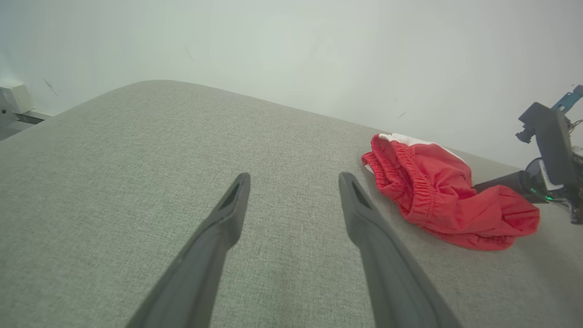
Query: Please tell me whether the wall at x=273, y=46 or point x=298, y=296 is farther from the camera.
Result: The wall at x=273, y=46.
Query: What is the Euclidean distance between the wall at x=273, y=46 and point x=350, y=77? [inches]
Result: Approx. 8.0 in.
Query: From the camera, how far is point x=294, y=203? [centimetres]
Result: Approx. 22.4 cm.
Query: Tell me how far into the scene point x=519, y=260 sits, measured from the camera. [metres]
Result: Approx. 0.229 m.
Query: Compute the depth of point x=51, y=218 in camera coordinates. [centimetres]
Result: Approx. 16.7 cm.
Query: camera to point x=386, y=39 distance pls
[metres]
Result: Approx. 0.502 m.
